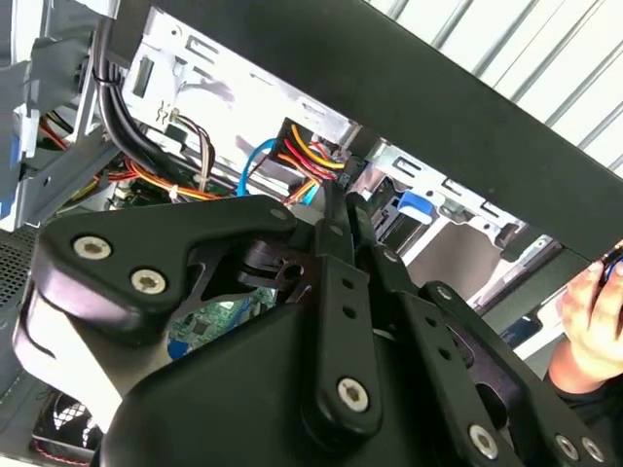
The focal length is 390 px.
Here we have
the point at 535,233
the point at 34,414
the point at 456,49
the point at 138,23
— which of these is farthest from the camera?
the point at 34,414

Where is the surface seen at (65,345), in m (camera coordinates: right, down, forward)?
(-0.045, 0.021, 0.070)

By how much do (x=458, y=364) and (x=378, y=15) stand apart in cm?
11.0

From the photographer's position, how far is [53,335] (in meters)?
0.072

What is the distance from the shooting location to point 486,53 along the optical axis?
0.290m

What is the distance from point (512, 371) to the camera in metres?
0.096

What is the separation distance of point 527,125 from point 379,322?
0.097m

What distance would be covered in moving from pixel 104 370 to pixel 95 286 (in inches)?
0.55

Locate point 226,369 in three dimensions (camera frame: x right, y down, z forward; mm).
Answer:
(-15, 24, 66)

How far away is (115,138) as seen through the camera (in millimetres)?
205

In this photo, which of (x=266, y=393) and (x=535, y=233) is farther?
(x=535, y=233)

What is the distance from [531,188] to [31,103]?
20.7 cm

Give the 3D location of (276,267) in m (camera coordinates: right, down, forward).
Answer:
(-0.010, 0.010, 0.113)

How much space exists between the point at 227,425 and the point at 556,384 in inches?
26.74

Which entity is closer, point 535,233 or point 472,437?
point 472,437

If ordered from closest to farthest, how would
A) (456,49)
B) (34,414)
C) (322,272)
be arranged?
1. (322,272)
2. (456,49)
3. (34,414)

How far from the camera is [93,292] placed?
65mm

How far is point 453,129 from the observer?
0.146 meters

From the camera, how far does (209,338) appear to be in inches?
18.05

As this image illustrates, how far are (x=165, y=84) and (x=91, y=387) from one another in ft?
0.742

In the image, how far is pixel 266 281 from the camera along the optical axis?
0.110 m

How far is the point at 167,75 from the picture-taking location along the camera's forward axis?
0.246m

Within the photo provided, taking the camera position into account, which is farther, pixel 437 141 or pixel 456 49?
pixel 456 49
